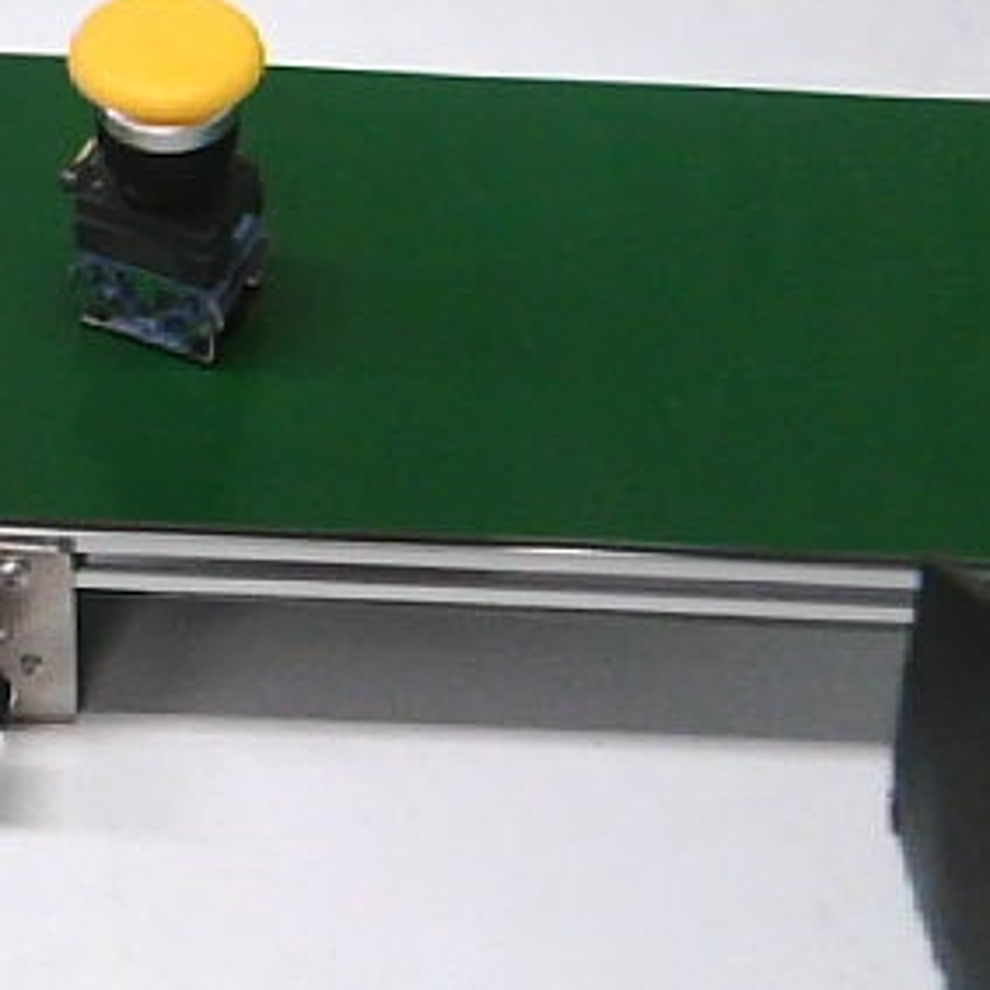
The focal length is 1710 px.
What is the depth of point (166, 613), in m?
0.409
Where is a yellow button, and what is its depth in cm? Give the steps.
Pixel: (169, 54)
Edges: (71, 57), (264, 57)
Size in pixels = 264 − 71 = 193 px
Physical size ≈ 3.6 cm
Depth = focal length × physical size ÷ size in pixels = 1710 × 3.6 ÷ 193 = 31.9 cm
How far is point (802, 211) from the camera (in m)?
0.417
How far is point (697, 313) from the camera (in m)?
0.391
